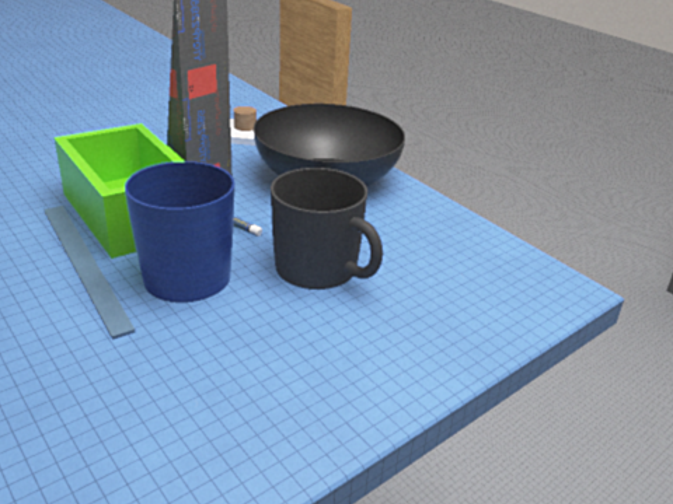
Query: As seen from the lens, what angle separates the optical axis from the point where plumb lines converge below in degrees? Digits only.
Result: 57
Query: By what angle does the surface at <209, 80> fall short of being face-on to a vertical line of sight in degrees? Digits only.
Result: 90
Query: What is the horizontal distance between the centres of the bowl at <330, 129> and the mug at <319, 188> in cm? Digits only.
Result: 16.3
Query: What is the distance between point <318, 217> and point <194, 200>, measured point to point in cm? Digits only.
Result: 11.3
